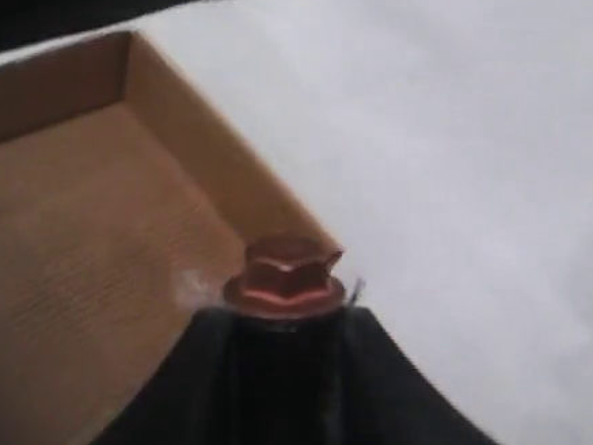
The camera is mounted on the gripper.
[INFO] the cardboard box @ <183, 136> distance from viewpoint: 14.3in
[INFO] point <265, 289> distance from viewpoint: 4.2in
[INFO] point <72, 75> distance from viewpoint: 13.5in
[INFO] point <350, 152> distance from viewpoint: 16.2in
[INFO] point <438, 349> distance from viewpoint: 13.6in
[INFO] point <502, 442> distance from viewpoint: 12.8in
